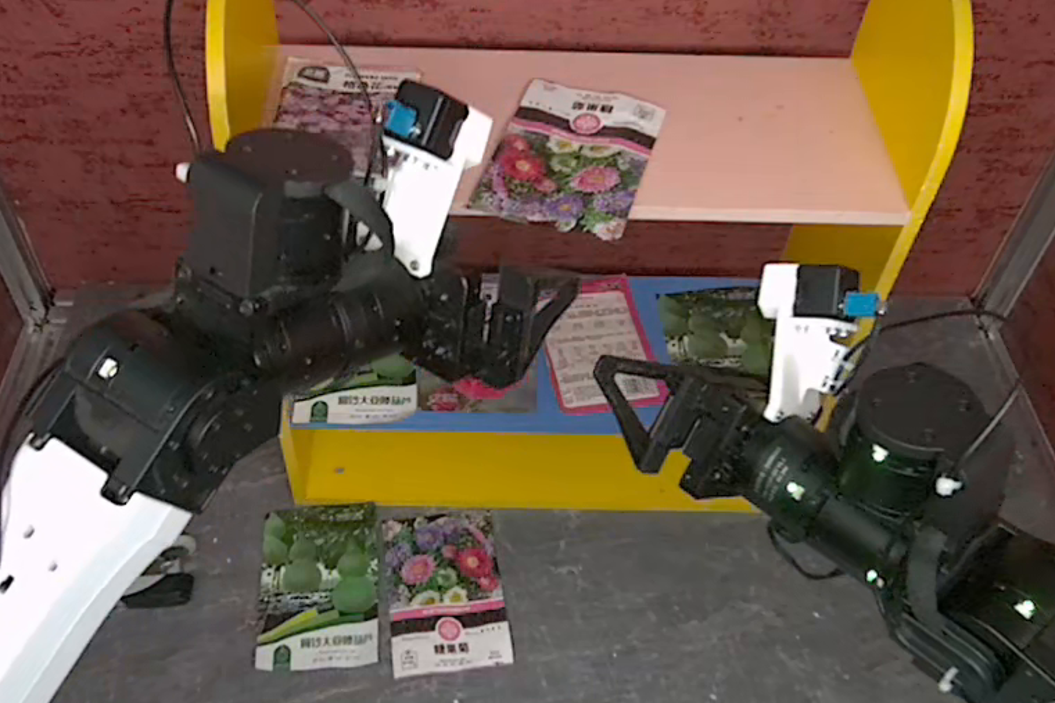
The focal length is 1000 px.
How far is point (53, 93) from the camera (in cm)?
105.0
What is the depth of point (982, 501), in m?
0.470
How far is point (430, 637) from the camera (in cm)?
95.0
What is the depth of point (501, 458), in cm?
93.9
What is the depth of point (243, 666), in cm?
93.1
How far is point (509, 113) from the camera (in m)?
0.799
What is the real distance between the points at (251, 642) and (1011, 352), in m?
0.975
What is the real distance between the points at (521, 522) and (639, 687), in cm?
20.7
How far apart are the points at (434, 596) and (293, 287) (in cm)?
58.0
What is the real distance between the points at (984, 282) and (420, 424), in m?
0.773
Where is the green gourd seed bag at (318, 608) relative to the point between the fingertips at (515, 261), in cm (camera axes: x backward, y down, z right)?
-34.9, 28.8, -17.4
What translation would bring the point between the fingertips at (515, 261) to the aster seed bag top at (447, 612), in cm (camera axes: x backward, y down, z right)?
-33.9, 29.0, -5.0
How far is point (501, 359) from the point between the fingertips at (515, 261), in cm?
10.2
